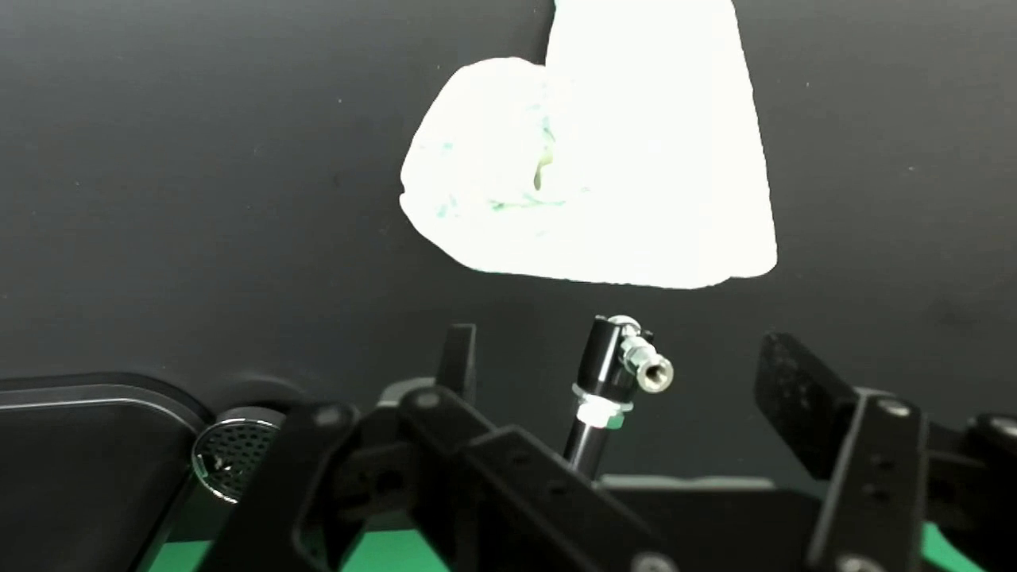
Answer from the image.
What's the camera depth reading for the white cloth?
~0.390m
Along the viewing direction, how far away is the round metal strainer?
~0.454m
